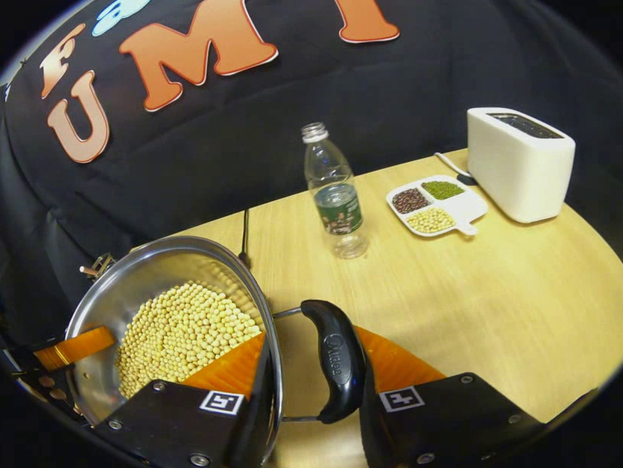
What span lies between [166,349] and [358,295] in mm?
245

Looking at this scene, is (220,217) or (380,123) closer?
(380,123)

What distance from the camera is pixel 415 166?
0.523 meters

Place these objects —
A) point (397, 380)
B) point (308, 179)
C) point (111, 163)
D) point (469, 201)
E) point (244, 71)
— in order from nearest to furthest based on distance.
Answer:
point (397, 380)
point (308, 179)
point (469, 201)
point (244, 71)
point (111, 163)

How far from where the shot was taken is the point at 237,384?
0.078 metres

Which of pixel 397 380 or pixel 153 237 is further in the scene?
pixel 153 237

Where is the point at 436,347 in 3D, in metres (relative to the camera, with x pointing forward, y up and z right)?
(0.219, -0.144, 0.139)

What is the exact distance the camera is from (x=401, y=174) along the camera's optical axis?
0.514 metres

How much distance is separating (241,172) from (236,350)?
0.561 metres

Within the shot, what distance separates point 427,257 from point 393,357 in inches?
10.23

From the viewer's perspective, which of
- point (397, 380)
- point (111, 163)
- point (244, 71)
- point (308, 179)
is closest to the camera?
point (397, 380)

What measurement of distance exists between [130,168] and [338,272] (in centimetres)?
61.3

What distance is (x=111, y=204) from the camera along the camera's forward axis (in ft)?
1.815

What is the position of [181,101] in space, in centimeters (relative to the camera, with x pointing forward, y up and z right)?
(42.9, 34.7, -30.4)

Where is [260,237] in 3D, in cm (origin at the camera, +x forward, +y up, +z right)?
(48.3, -0.9, -10.2)

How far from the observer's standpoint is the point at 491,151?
0.299 m

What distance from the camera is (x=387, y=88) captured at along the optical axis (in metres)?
0.483

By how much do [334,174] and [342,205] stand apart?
0.150 ft

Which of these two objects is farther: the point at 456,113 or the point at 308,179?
the point at 456,113

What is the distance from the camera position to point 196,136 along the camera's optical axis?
500 mm

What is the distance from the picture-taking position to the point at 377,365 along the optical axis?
91 millimetres

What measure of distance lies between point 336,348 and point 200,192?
62.3 centimetres

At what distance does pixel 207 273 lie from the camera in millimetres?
204
